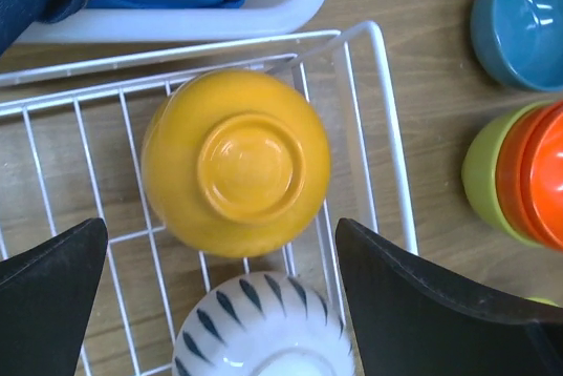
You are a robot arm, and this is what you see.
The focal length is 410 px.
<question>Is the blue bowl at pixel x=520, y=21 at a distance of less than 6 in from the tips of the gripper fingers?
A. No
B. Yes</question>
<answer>A.</answer>
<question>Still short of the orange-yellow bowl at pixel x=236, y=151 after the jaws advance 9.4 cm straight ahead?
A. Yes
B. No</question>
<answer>B.</answer>
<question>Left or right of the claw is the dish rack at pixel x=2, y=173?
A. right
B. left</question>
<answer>B.</answer>
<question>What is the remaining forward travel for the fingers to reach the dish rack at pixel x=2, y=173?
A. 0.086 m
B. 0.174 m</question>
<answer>A.</answer>
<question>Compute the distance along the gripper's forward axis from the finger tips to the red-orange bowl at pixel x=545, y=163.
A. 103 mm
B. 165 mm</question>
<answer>A.</answer>
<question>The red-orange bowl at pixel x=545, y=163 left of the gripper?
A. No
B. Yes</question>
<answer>A.</answer>
